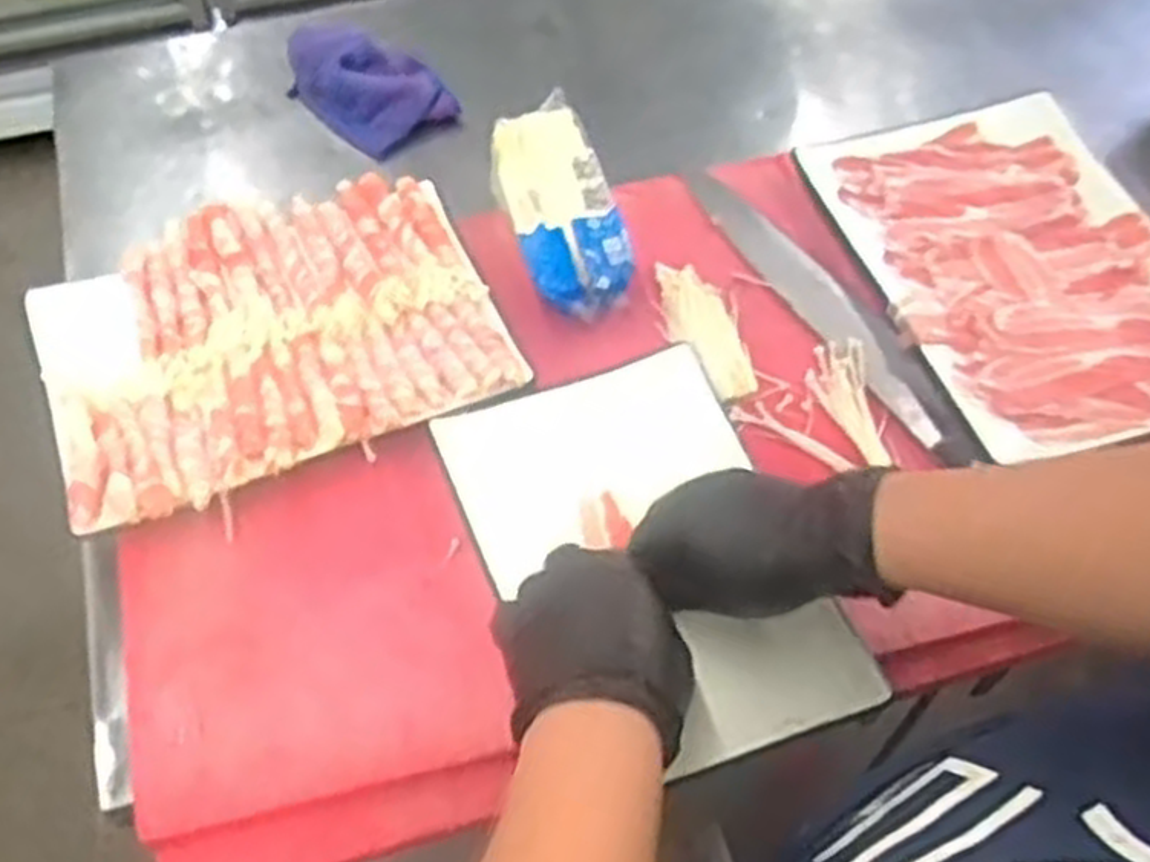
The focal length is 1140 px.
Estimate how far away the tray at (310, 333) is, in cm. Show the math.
Edges: (52, 422), (473, 263)
True size ≈ 29.4 cm
Size in pixels = sqrt((473 - 52)^2 + (422 - 263)^2) = 450 px
Depth = focal length * true size / size in pixels = 1140 * 29.4 / 450 = 74.5 cm
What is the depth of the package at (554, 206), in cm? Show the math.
Edges: (521, 115), (605, 314)
True size ≈ 14.9 cm
Size in pixels = sqrt((605 - 521)^2 + (314 - 115)^2) = 216 px
Depth = focal length * true size / size in pixels = 1140 * 14.9 / 216 = 78.6 cm
